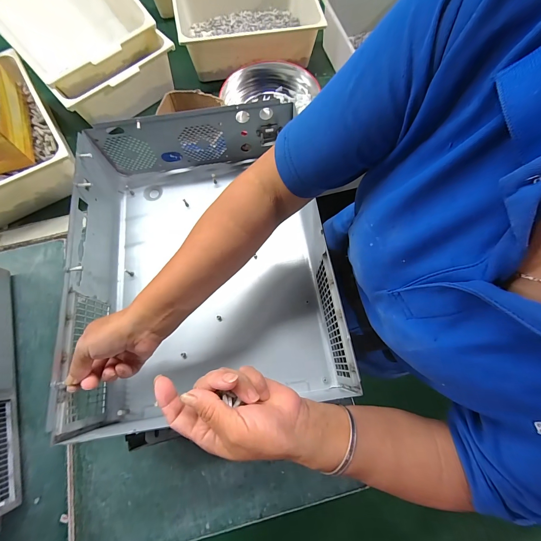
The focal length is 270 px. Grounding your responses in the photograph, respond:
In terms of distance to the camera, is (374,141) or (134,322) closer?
(374,141)

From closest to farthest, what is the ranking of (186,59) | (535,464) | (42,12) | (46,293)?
1. (535,464)
2. (46,293)
3. (42,12)
4. (186,59)

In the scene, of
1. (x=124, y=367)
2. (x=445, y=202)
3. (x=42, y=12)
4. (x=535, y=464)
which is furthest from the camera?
(x=42, y=12)

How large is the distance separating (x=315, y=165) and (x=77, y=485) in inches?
24.61

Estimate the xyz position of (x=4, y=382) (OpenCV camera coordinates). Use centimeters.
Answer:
(-46.1, 19.5, 46.6)

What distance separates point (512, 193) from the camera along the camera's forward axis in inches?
5.77

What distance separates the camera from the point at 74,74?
1.986 ft

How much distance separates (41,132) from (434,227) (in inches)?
32.57

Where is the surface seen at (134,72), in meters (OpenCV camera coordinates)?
(-0.302, -0.439, 0.597)

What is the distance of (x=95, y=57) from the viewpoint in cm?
69.6

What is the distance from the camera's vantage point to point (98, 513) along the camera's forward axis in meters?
0.443

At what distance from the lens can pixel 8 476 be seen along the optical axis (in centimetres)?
43.3

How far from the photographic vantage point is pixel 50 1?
63.9 cm

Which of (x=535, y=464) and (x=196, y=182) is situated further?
(x=196, y=182)

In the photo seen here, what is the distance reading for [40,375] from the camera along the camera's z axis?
498 mm

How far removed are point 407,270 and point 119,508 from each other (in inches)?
22.83

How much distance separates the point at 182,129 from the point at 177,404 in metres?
0.398

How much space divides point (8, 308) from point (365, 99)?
69.5 cm

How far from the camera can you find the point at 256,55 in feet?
2.226

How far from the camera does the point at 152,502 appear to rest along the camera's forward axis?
45.0 cm

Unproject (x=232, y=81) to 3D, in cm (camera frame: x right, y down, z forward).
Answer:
(-9.6, -47.6, 67.7)

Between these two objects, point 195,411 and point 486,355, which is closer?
point 486,355

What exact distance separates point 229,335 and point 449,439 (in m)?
0.285
